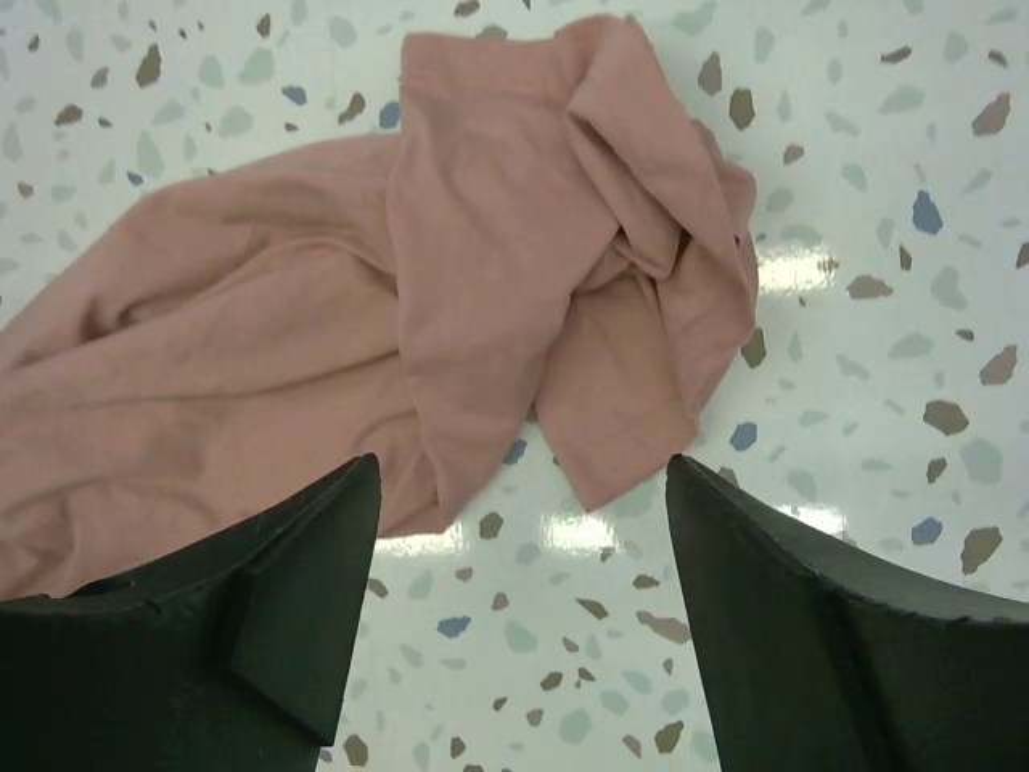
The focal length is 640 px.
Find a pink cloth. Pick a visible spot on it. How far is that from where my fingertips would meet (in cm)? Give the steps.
Where the fingertips would meet: at (521, 472), depth ≈ 14.9 cm
Pink cloth: at (306, 309), depth ≈ 32.1 cm
Forward = object depth − fingertip depth = 32.1 − 14.9 = 17.2 cm
Right of the fingertips ≈ -11.1 cm
Down from the fingertips ≈ -6.2 cm
Total distance = √(forward² + right² + down²) = √(17.2² + (-11.1)² + (-6.2)²) = 21.4 cm
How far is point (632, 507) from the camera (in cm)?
33.2
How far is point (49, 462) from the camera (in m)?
0.326
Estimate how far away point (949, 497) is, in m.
0.309
